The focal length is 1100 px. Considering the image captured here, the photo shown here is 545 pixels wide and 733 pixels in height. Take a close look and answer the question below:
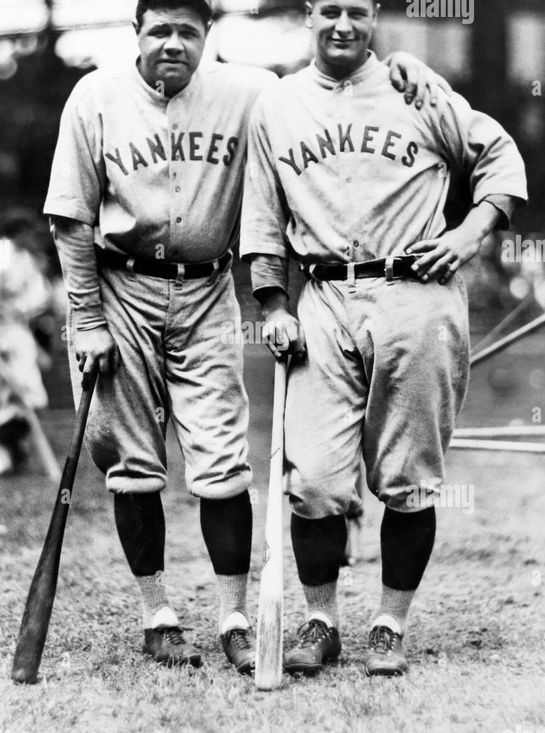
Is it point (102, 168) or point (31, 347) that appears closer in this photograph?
point (102, 168)

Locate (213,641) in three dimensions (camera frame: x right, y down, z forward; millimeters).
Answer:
(-190, 891, 3578)

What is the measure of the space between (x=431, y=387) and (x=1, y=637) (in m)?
1.63

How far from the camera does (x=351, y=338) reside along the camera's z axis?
10.7 ft

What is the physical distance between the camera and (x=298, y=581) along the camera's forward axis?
4.34 meters

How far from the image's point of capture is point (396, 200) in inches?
128

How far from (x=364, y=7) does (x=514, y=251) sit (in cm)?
230

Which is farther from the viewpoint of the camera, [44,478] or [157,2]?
[44,478]

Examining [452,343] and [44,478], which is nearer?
[452,343]

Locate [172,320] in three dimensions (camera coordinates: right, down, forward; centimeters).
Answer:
(-31, -14, 337)

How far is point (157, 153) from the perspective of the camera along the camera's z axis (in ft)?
10.9

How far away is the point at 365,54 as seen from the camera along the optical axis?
3285 millimetres

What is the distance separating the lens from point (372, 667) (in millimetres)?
3238

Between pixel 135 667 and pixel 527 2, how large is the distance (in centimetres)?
291

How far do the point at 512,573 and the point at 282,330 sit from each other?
5.91 ft

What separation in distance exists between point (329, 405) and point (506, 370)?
6310 millimetres

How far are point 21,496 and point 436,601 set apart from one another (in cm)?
258

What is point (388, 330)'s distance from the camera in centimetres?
319

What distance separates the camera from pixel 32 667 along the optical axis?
3240 millimetres

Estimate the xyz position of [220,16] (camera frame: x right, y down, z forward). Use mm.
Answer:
(-196, -1312, 4126)

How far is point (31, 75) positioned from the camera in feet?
15.9
